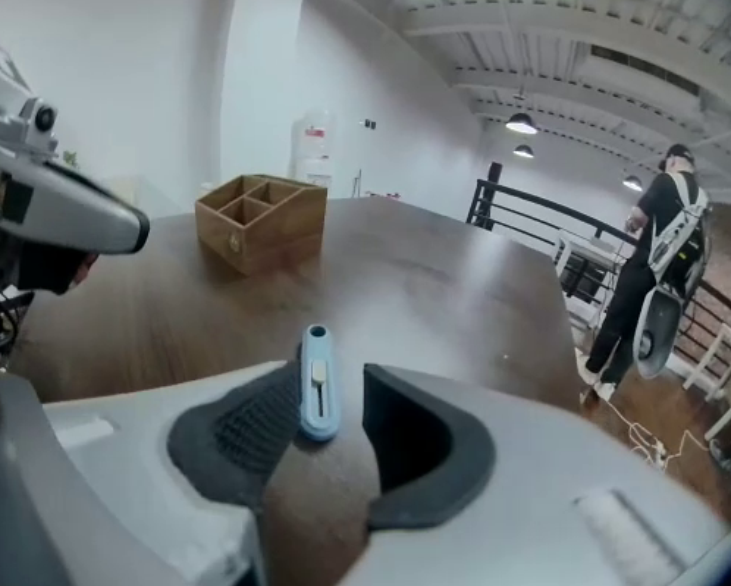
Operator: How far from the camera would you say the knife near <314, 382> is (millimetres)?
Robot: 171 millimetres
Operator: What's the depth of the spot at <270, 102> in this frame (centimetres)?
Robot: 116.4 centimetres
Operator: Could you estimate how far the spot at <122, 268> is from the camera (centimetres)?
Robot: 22.0 centimetres
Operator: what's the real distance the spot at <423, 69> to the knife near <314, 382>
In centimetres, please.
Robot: 416.5 centimetres
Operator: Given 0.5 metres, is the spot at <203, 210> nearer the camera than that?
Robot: yes
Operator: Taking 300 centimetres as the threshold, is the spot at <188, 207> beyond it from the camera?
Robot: no
